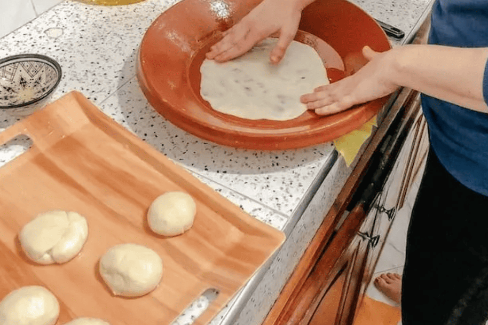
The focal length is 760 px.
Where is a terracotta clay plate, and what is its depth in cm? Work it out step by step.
Pixel: (207, 27)
Edges: (137, 66), (388, 48)
Span in pixels = √((388 - 137)² + (66 - 48)²) = 252 px
Physical span ≈ 40.7 cm
Depth = focal length × physical span / span in pixels = 760 × 40.7 / 252 = 122.7 cm
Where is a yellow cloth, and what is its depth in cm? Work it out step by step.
Pixel: (354, 141)
Edges: (341, 155), (376, 115)
Span in pixels = √((376 - 341)² + (155 - 115)²) = 53 px
Physical span ≈ 7.9 cm
Depth = focal length × physical span / span in pixels = 760 × 7.9 / 53 = 113.3 cm
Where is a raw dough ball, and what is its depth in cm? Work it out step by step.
Pixel: (54, 236)
Edges: (22, 246), (87, 226)
Span in pixels = √((87 - 22)² + (246 - 226)²) = 68 px
Physical span ≈ 8.4 cm
Depth = focal length × physical span / span in pixels = 760 × 8.4 / 68 = 93.9 cm
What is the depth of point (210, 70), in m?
1.227
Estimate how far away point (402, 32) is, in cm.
133.7
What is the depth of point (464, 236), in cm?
125.2
